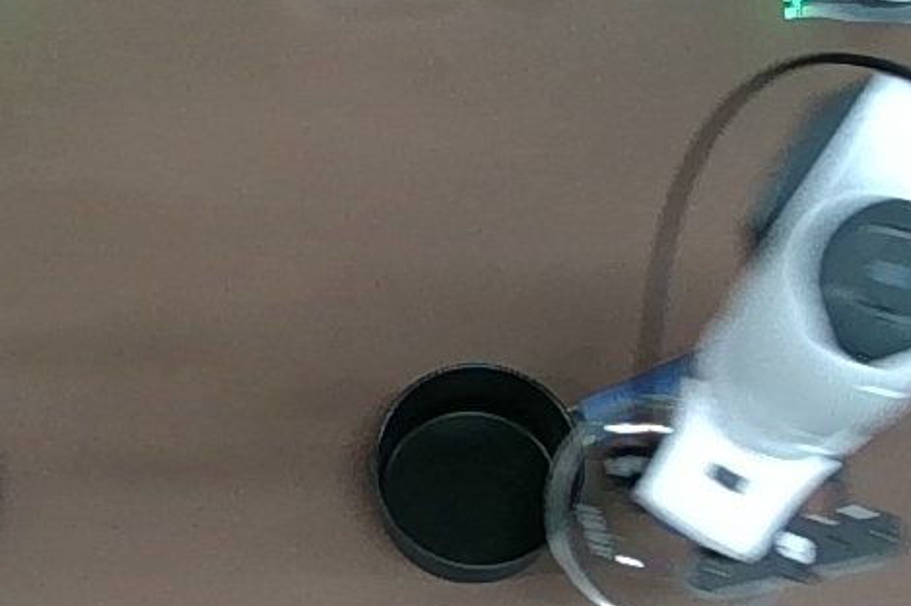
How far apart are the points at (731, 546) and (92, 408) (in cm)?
64.1
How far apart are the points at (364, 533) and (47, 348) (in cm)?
33.1
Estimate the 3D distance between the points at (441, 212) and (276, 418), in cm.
25.2
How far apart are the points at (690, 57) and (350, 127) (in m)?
0.339
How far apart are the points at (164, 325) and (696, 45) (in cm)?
58.6
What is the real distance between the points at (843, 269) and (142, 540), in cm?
70.1
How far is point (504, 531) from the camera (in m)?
1.085
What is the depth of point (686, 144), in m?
1.196
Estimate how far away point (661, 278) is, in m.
1.158
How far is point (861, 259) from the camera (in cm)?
51.3
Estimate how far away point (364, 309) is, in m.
1.148
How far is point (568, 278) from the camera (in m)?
1.157
